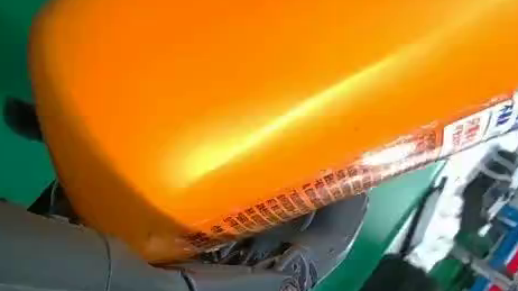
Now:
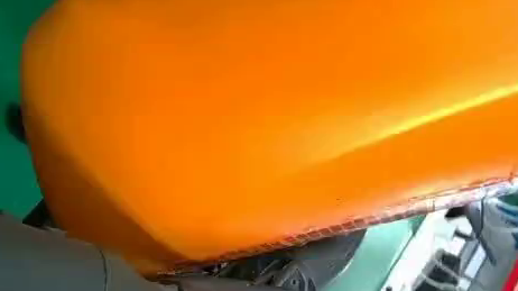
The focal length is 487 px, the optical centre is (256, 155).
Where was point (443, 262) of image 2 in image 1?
[500, 156]
